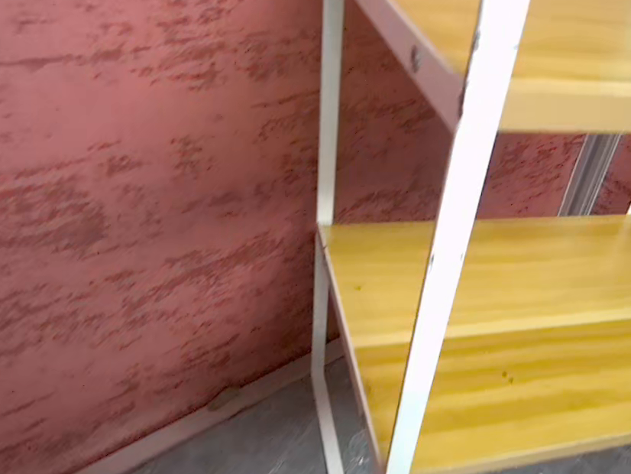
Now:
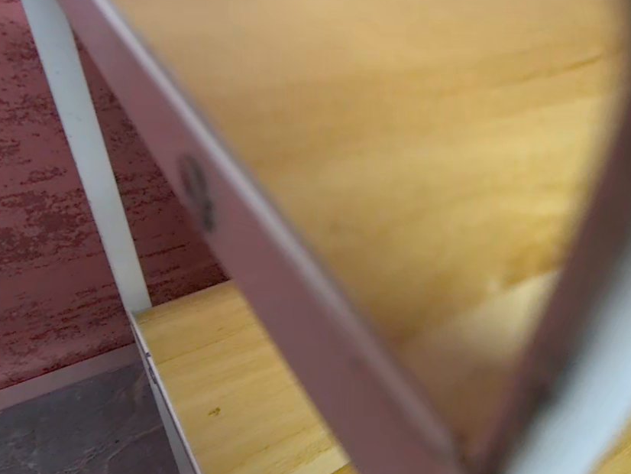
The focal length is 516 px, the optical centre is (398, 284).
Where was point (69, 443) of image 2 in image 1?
out of view
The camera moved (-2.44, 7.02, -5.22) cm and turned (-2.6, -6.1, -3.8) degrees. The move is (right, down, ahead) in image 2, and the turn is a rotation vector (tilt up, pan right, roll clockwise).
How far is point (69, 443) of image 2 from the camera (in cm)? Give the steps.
Match in image 1: out of view, so can't triangulate
Depth ≈ 37.0 cm
